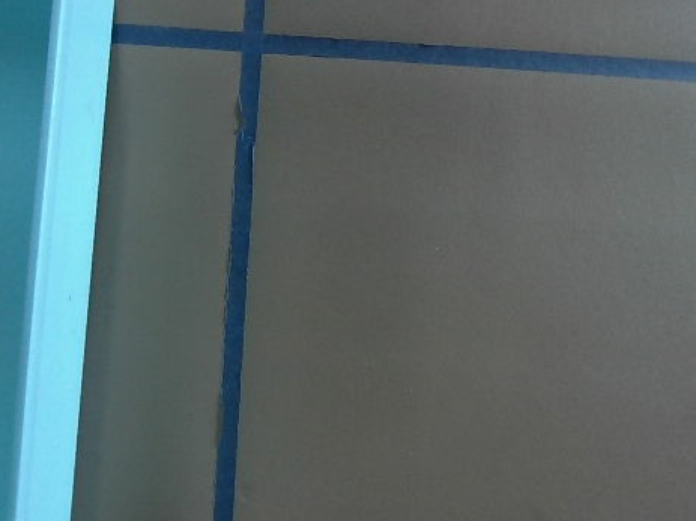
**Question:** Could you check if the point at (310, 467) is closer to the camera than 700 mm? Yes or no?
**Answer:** Yes.

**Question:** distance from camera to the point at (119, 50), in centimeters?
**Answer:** It's roughly 35 cm from the lens.

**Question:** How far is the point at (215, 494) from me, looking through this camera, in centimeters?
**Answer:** Maybe 36 cm.

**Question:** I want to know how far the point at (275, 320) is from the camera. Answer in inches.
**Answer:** 14 in.

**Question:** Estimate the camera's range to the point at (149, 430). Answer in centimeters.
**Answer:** It's roughly 35 cm from the lens.

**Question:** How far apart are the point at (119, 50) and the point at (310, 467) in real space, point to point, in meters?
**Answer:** 0.24 m

